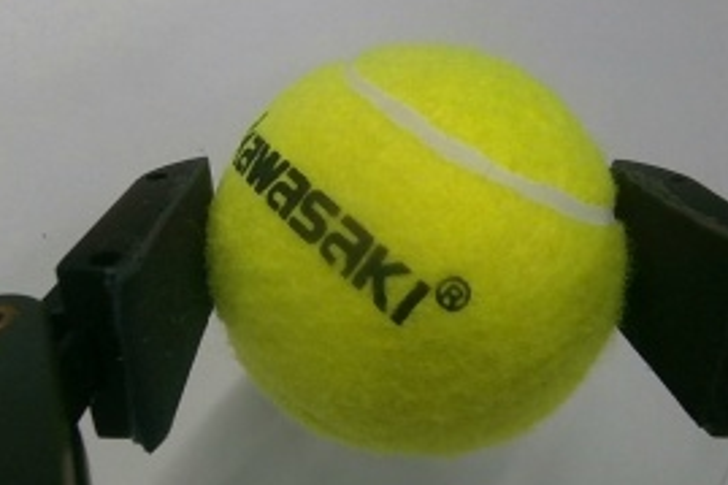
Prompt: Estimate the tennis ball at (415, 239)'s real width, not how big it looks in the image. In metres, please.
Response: About 0.067 metres.

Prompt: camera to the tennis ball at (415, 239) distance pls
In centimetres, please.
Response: 8.2 centimetres, roughly.

